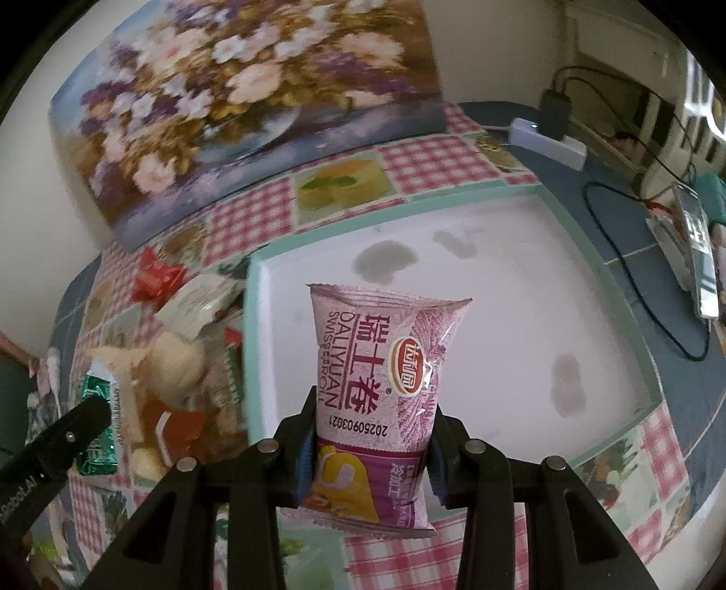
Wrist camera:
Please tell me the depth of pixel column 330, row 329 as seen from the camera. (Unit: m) 0.096 m
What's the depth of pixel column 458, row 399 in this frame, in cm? 17.7 cm
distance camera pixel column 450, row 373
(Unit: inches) 7.3 in
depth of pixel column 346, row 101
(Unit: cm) 28.5 cm
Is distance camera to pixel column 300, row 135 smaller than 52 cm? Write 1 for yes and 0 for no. 1
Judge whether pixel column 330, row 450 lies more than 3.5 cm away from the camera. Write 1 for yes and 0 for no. 1
